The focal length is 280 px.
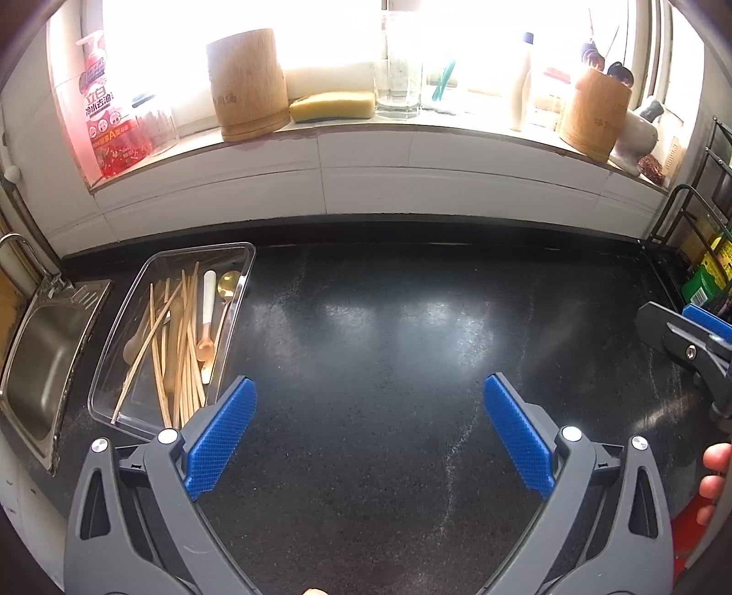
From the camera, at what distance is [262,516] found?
0.189m

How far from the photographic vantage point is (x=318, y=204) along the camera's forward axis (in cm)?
37.6

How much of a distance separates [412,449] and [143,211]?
528 millimetres

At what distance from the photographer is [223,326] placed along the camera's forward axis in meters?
0.317

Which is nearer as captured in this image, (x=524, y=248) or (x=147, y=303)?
(x=147, y=303)

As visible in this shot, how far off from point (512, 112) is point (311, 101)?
0.848 ft

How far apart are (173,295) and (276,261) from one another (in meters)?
0.162

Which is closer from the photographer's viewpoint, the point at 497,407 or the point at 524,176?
the point at 497,407

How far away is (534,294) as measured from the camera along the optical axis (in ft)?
1.124

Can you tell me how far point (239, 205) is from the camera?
0.369 meters

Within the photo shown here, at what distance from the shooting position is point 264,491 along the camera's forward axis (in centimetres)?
20.5

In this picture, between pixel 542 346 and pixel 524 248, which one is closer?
pixel 542 346

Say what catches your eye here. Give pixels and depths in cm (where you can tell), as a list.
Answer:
- steel sink [41,366]
- clear tray [137,417]
- white-handled spoon [208,302]: 33.1 cm
- gold spoon [229,284]: 34.2 cm
- dark desk [389,357]: 29.4 cm

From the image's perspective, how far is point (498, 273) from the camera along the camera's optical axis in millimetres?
367

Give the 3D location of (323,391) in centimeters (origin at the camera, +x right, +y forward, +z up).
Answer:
(-4.4, 27.2, -9.6)

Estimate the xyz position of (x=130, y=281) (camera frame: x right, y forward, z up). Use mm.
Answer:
(-433, 379, 28)

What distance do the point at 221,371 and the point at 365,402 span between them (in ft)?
0.543

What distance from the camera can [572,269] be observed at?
373 mm
